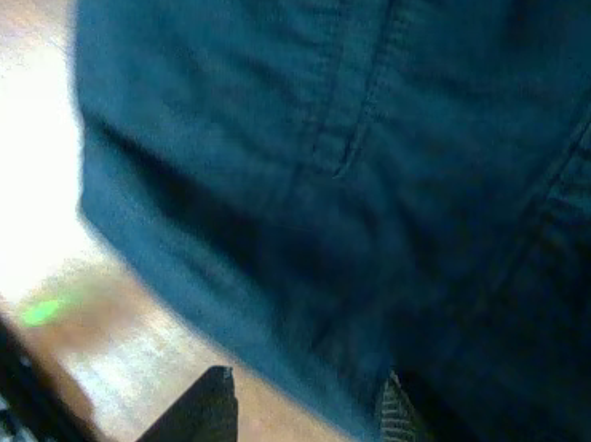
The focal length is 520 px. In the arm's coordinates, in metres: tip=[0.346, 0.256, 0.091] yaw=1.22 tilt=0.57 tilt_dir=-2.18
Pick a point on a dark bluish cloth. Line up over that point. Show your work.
Dark bluish cloth: pixel (452, 155)
Going straight down, the gripper lands at: (462, 238)
Offset right in the image ≈ -0.005 m
Offset up in the image ≈ 0.028 m
Image right, in the arm's axes = (cos(yaw), sin(yaw)) = (cos(1.22), sin(1.22)) = (0.344, 0.939)
Image up, in the arm's axes = (-sin(yaw), cos(yaw)) = (-0.939, 0.344)
Move = offset right * image right + offset up * image up = -0.005 * (0.344, 0.939) + 0.028 * (-0.939, 0.344) = (-0.028, 0.005) m
Goal = tip + move = (0.346, 0.256) + (-0.028, 0.005) = (0.318, 0.261) m
Length of the move = sqrt((-0.028)^2 + 0.005^2) = 0.028 m
Lined up before moving (within 0.02 m)? 0.028 >= 0.02, so no
